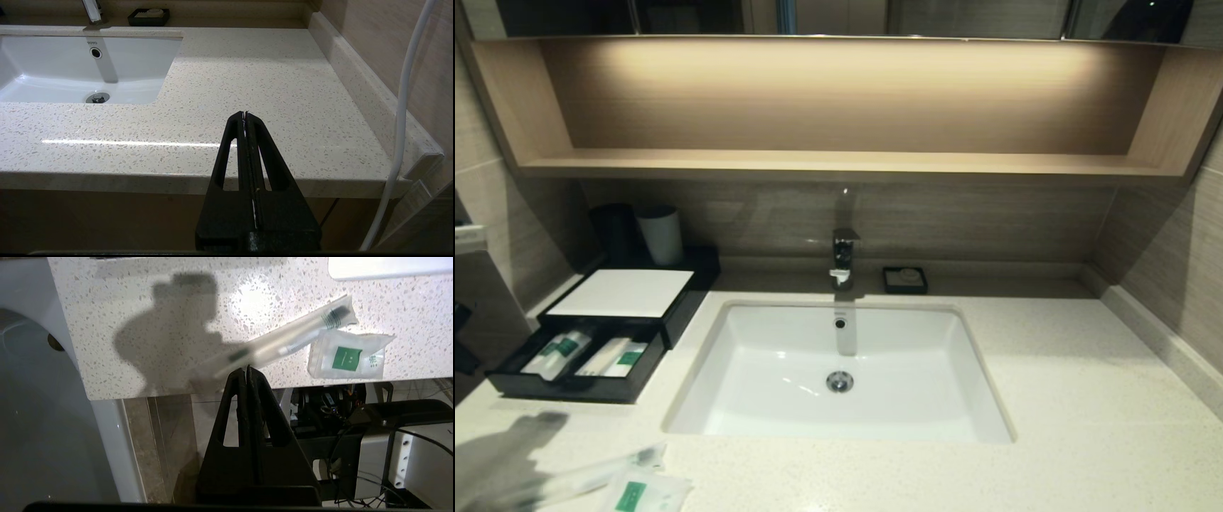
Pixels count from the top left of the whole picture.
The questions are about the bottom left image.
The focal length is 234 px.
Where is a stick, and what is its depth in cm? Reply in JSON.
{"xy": [293, 336], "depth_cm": 28.3}
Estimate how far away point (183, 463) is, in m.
0.898
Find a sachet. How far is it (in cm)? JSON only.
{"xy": [348, 357], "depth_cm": 27.3}
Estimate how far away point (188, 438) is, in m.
1.035
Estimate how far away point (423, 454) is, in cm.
39.3
